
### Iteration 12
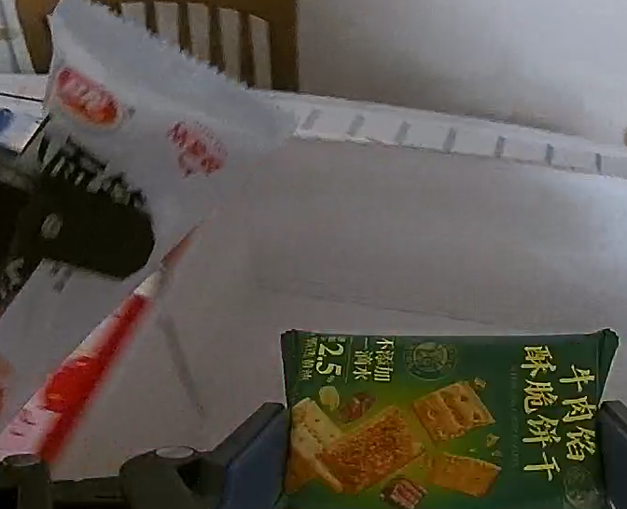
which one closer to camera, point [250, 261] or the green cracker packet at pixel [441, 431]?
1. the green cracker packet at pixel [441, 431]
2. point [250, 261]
1. the green cracker packet at pixel [441, 431]
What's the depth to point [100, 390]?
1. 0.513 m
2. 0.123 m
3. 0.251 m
3. 0.251 m

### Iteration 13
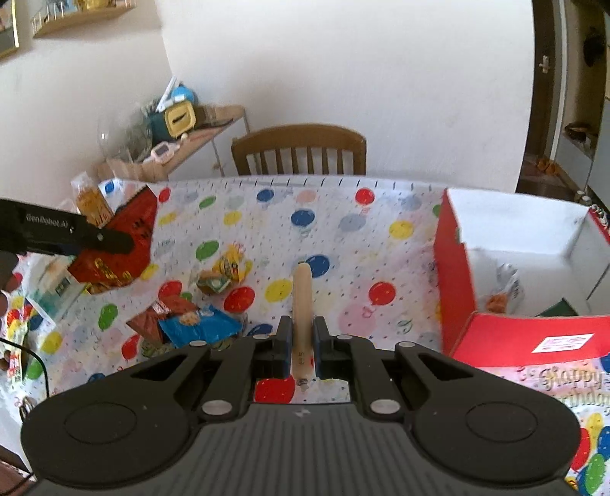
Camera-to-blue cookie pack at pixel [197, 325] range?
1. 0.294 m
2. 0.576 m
1. 0.294 m

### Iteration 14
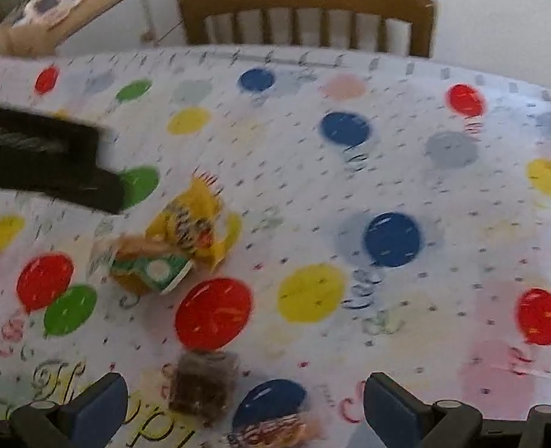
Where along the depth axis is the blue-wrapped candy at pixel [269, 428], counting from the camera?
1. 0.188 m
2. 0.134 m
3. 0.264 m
1. 0.188 m
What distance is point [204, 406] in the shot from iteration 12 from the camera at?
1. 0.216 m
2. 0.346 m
2. 0.346 m

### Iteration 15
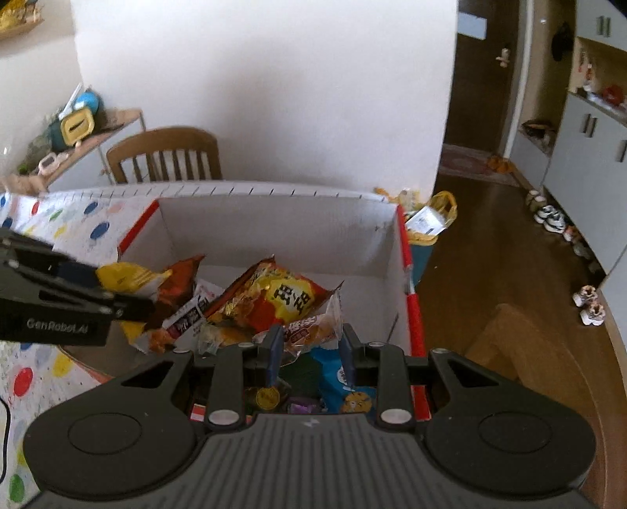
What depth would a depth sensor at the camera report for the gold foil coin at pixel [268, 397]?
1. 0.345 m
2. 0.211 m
2. 0.211 m
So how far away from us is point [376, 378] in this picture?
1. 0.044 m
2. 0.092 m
2. 0.092 m
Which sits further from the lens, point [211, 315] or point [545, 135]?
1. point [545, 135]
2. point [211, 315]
1. point [545, 135]
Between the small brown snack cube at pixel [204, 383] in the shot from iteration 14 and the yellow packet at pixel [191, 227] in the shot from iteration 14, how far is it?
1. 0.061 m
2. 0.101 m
2. 0.101 m
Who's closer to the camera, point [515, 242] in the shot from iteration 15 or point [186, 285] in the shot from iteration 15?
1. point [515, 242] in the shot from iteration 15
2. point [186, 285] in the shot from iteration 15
2. point [186, 285] in the shot from iteration 15

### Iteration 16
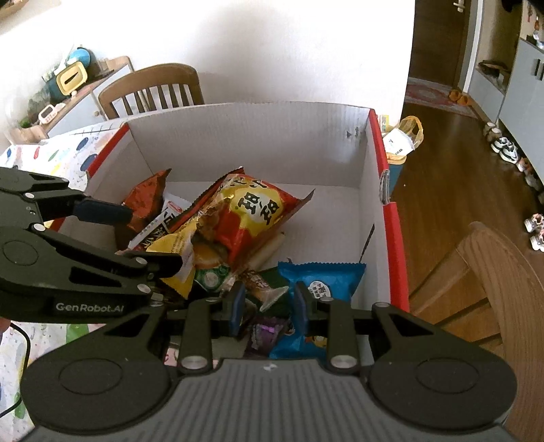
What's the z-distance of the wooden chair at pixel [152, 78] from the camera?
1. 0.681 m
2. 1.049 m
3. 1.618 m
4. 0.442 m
1. 0.681 m
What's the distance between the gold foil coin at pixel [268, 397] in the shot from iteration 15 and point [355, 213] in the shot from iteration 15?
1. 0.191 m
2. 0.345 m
1. 0.191 m
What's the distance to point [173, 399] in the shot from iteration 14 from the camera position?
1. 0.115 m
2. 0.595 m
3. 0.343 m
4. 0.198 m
4. 0.198 m
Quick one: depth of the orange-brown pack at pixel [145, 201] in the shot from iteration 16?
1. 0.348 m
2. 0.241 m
2. 0.241 m
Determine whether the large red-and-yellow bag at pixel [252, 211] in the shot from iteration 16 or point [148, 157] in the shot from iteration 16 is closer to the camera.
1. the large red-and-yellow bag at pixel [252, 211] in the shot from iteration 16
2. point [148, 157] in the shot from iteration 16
1. the large red-and-yellow bag at pixel [252, 211] in the shot from iteration 16
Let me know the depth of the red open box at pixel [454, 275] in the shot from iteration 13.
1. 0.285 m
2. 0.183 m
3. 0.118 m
1. 0.285 m
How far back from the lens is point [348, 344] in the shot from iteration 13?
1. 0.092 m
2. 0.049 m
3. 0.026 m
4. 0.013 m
1. 0.092 m
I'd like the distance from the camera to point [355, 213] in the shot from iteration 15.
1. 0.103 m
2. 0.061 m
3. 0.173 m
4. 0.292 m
4. 0.292 m
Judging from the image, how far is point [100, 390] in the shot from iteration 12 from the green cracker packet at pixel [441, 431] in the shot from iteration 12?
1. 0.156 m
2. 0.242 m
1. 0.156 m
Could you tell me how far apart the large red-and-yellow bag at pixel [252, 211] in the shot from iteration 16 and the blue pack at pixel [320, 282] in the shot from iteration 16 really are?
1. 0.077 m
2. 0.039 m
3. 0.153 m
1. 0.077 m
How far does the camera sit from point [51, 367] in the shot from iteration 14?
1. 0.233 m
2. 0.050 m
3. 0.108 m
1. 0.233 m
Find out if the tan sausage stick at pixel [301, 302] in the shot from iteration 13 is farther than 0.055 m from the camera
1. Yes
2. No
1. Yes
